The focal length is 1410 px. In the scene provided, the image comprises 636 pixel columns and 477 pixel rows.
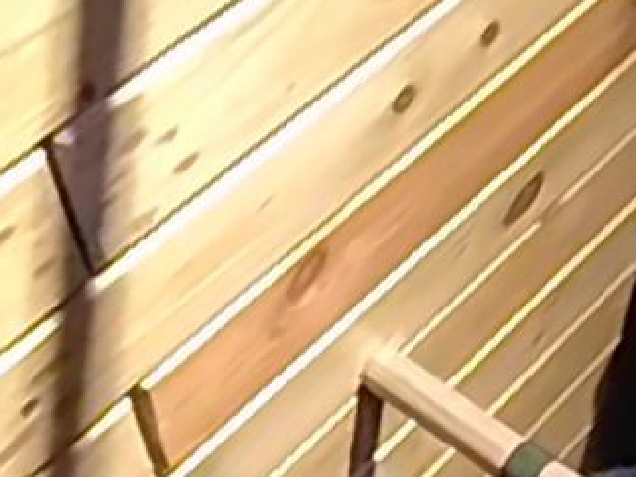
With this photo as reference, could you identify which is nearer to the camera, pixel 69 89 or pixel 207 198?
pixel 69 89

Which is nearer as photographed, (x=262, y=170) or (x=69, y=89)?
(x=69, y=89)

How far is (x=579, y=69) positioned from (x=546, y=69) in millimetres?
34

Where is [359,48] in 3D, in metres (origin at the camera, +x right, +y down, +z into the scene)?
(0.018, -0.081, 0.612)

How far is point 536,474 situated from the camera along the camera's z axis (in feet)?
2.333

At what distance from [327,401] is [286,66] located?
0.768 feet

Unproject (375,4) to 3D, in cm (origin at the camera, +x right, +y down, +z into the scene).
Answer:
(2.5, -9.9, 60.7)

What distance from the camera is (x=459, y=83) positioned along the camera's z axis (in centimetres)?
68.8

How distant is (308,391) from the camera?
0.752 metres

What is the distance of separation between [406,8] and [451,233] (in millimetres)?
202

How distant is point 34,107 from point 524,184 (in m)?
0.400

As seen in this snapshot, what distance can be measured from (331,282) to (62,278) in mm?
181

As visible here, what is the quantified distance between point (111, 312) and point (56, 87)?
0.118 m

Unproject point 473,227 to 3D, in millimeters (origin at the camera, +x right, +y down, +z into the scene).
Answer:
(89, -6, 811)

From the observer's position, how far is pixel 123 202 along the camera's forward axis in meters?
0.542

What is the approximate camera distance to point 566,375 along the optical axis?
1.033m

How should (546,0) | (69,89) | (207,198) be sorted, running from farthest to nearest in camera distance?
(546,0) → (207,198) → (69,89)

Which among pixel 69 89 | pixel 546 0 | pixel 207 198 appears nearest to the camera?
pixel 69 89

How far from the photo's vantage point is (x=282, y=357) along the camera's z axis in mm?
685

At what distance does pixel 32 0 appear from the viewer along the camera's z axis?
46.4cm

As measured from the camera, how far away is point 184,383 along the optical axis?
2.143ft

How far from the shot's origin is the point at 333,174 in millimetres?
634
